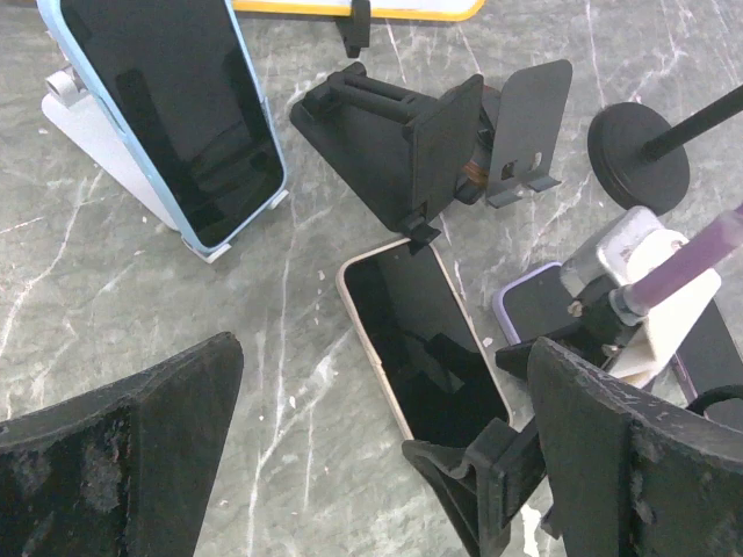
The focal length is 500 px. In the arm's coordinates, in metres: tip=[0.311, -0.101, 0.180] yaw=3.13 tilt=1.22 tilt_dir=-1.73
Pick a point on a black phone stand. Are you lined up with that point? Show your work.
Black phone stand: at (424, 145)
Where the gripper would land if lowered straight down: (285, 388)
Offset right in the picture ≈ 0.054 m
Offset up in the picture ≈ 0.135 m
Picture right, in the arm's axes = (cos(yaw), sin(yaw)) = (cos(3.13), sin(3.13)) = (-1.000, 0.012)
Picture up, in the arm's axes = (-sin(yaw), cos(yaw)) = (-0.012, -1.000)
Move = offset right × picture right + offset up × picture up = 0.054 × (-1.000, 0.012) + 0.135 × (-0.012, -1.000) = (-0.056, -0.134) m
New position = tip + move = (0.311, -0.101) + (-0.056, -0.134) = (0.255, -0.235) m
Distance to move = √((-0.056)² + (-0.134)²) = 0.145 m
Lined up (within 0.02 m)? 0.145 ≥ 0.02, so no
